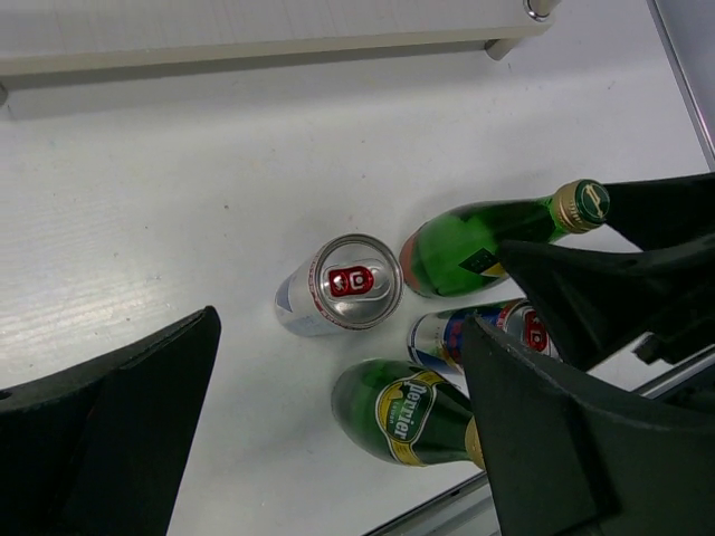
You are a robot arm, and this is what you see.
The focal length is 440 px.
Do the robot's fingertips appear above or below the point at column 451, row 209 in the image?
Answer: In the image, the robot's fingertips are below the point at column 451, row 209.
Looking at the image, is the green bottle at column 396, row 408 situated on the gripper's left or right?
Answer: Looks like right.
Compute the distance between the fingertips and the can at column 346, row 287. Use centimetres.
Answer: The gap is 8.4 centimetres.
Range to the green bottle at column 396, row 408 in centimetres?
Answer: Estimated at 25.0 centimetres.
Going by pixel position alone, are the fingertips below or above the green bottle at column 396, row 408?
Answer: The fingertips appear above the green bottle at column 396, row 408 in the 2D image.
